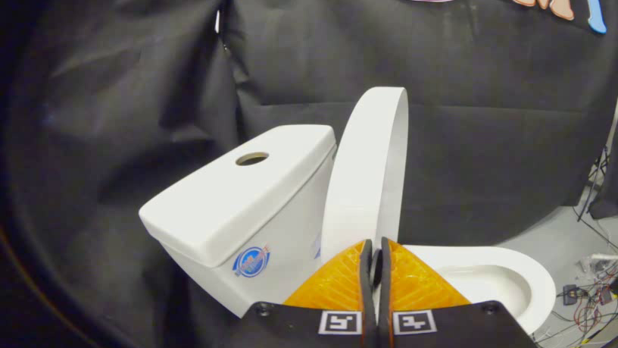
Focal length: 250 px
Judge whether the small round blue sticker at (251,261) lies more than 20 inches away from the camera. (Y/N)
N.
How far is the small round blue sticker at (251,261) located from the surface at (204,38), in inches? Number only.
18.7
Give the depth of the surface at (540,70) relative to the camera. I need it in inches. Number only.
16.1
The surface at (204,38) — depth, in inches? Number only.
16.2
